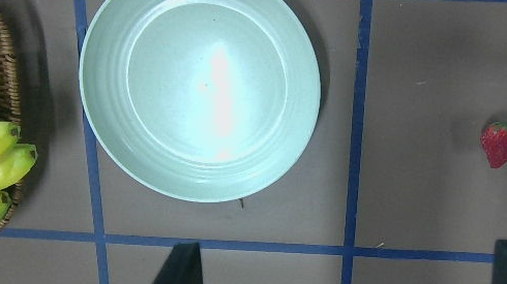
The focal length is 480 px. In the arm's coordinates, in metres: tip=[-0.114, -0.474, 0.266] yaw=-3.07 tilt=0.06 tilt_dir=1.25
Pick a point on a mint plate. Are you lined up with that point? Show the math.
Mint plate: pixel (107, 137)
Going straight down, the gripper lands at: (338, 99)
Gap right in the picture: about -0.197 m
Gap up in the picture: about -0.027 m
Picture right, in the arm's axes = (cos(yaw), sin(yaw)) = (cos(-3.07), sin(-3.07)) = (-0.997, -0.072)
Picture up, in the arm's axes = (-sin(yaw), cos(yaw)) = (0.072, -0.997)
Move = gap right * picture right + gap up * picture up = -0.197 * (-0.997, -0.072) + (-0.027) * (0.072, -0.997) = (0.194, 0.041) m
New position = tip + move = (-0.114, -0.474) + (0.194, 0.041) = (0.080, -0.433) m
Distance to move = sqrt(0.194^2 + 0.041^2) = 0.198 m
Lined up (within 0.02 m)? 0.198 >= 0.02, so no
